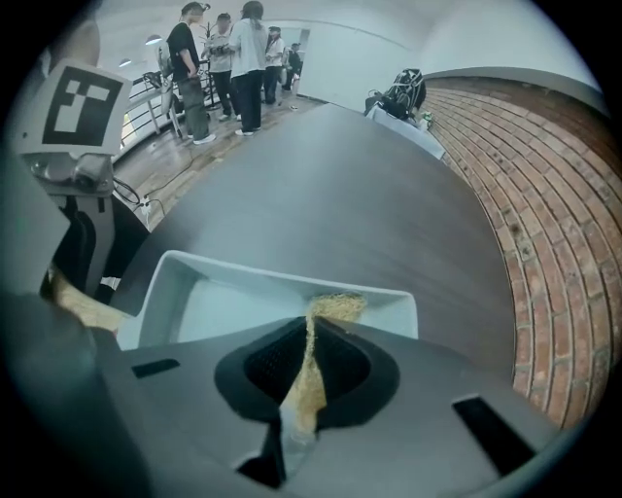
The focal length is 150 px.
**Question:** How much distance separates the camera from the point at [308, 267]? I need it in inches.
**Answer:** 5.5 inches.

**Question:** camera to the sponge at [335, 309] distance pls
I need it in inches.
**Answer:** 4.6 inches.

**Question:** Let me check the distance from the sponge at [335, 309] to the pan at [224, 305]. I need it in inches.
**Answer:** 3.7 inches.

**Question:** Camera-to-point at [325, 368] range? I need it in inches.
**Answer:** 3.5 inches.

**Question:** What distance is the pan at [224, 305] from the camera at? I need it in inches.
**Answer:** 4.3 inches.

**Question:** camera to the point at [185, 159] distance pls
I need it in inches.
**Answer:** 47.7 inches.

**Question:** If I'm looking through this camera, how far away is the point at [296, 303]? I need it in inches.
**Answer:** 4.8 inches.

